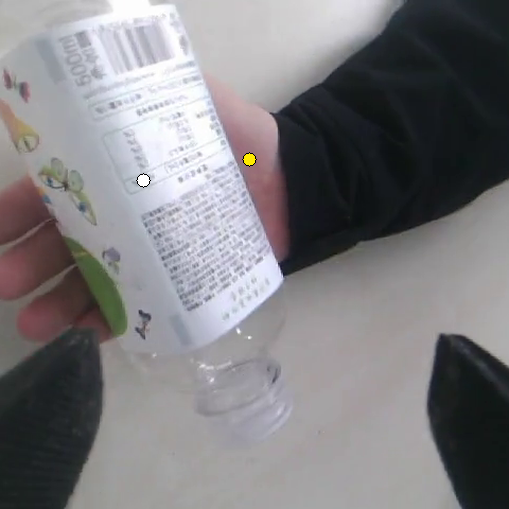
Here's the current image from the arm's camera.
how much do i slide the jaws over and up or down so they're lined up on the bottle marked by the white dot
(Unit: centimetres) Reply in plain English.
The in-plane displacement between the gripper axis and the bottle marked by the white dot amounts to 3.7 centimeters left and 3.3 centimeters up.
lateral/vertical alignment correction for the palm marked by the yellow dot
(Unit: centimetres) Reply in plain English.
The sideways and vertical offset from the gripper's axis to the palm marked by the yellow dot is 0.9 centimeters left and 2.3 centimeters up.
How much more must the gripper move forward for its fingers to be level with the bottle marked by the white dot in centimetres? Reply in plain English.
The along-axis distance from the fingertips to the bottle marked by the white dot works out to 4.4 centimeters.
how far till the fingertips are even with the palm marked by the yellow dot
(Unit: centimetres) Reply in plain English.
The palm marked by the yellow dot lies ahead of the gripper tips, along the gripper axis, by 11.3 centimeters.
